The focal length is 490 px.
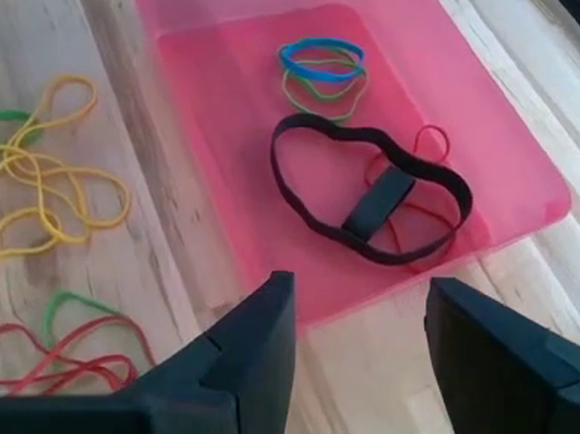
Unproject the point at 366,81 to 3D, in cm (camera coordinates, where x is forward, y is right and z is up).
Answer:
(35.5, 5.7, 10.1)

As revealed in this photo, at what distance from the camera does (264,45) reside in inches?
14.09

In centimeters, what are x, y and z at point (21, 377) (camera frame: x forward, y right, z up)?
(24.4, -12.9, -7.8)

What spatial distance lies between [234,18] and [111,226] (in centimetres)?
18.5

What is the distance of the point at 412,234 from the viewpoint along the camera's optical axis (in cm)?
30.5

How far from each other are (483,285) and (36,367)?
249 mm

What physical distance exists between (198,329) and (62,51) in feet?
0.693

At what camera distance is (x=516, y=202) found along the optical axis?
32.2 cm

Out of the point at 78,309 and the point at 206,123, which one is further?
the point at 206,123

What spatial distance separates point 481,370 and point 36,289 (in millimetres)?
249

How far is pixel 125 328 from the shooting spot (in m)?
0.261

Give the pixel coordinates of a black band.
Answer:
(367, 205)

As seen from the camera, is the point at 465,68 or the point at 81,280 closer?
the point at 81,280

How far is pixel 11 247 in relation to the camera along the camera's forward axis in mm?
271

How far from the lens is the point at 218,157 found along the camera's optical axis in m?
0.312

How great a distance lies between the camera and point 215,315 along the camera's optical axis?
0.270 meters

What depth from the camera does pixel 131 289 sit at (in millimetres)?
270

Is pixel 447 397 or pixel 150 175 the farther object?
pixel 150 175
